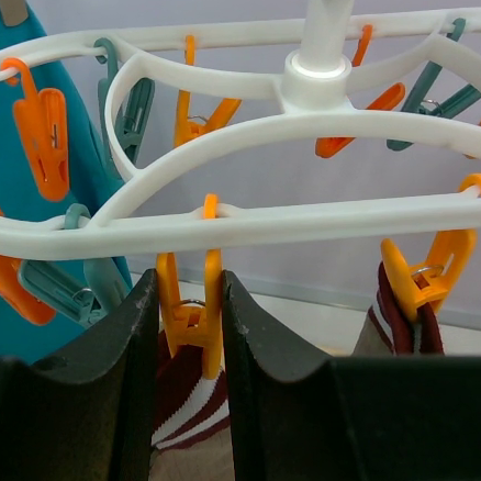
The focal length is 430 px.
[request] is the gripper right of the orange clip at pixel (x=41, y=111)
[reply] yes
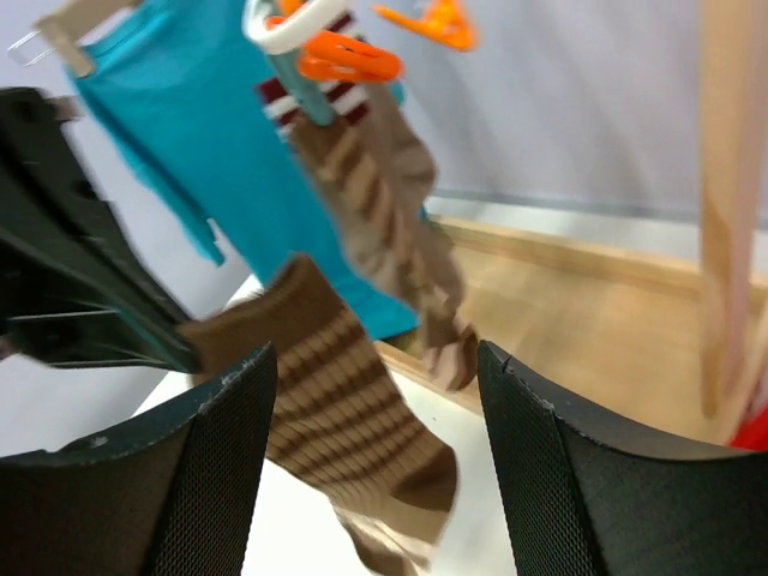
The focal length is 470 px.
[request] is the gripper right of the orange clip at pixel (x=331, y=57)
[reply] yes
